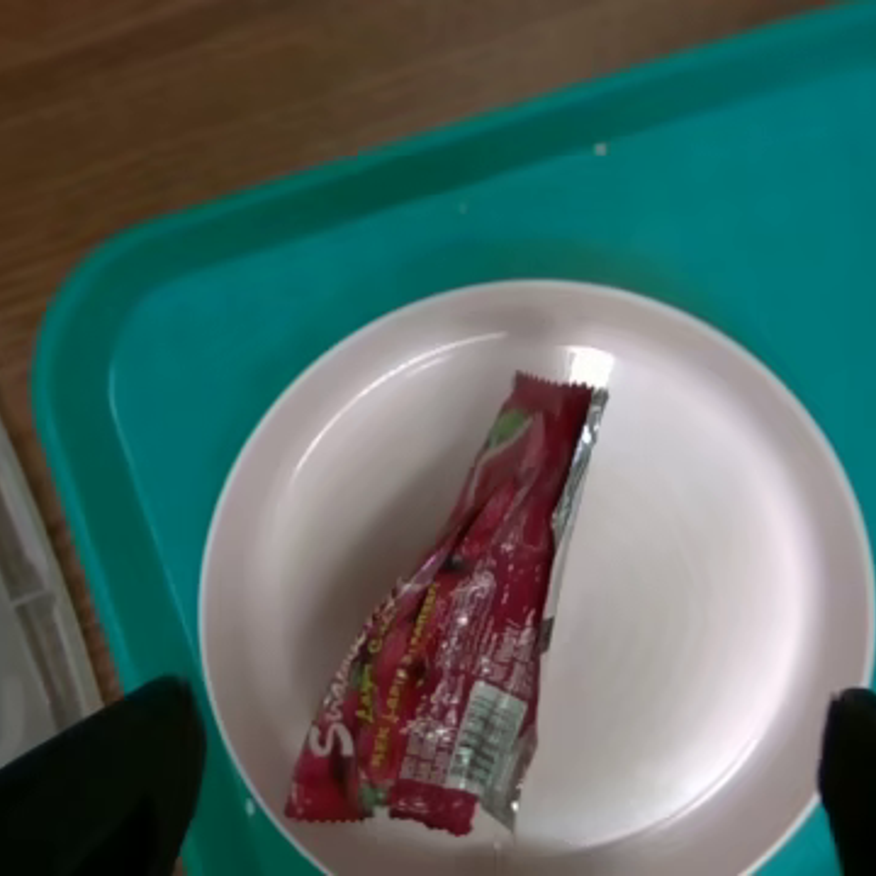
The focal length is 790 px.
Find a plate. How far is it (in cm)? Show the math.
Pixel: (716, 611)
Endpoints: (203, 577), (872, 577)
Apparent size = 872 - 203 = 669 px
Physical size ≈ 18.4 cm
Distance = focal length * physical size / apparent size = 790 * 18.4 / 669 = 21.7 cm
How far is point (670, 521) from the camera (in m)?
0.231
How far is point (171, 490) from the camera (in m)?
0.241
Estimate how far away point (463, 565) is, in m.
0.215
